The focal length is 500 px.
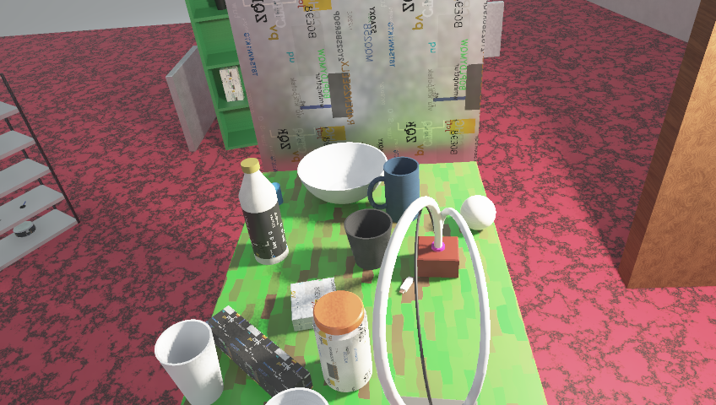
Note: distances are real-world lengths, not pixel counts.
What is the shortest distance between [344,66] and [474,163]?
1.216 feet

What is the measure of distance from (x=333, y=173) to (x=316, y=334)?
0.547m

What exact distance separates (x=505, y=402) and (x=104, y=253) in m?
1.971

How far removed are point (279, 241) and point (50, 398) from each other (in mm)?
1206

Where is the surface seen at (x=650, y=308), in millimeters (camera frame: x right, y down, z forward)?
(985, 357, 1686)

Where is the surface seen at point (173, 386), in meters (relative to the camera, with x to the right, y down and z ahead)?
(-0.586, 0.586, 1.590)

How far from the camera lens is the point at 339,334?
63.3 cm

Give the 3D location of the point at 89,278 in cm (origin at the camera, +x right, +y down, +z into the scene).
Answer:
(-109.1, 31.1, 203.7)

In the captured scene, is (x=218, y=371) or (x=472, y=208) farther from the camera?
(x=472, y=208)

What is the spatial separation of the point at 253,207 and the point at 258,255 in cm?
11.3

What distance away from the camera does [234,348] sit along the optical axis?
2.433 feet

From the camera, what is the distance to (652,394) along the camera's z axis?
1438 millimetres

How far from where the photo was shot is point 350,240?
0.868 meters

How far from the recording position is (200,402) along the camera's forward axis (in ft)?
2.298

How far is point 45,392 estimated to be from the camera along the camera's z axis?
63.46 inches

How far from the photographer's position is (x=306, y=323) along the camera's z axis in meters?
0.797

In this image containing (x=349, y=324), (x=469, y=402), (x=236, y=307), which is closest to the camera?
(x=469, y=402)

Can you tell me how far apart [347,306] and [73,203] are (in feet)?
7.634

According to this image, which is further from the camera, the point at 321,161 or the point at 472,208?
the point at 321,161

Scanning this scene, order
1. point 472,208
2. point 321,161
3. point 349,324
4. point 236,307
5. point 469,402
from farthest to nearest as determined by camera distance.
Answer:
point 321,161
point 472,208
point 236,307
point 349,324
point 469,402

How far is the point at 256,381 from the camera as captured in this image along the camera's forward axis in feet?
2.397

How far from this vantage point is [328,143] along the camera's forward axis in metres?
1.211
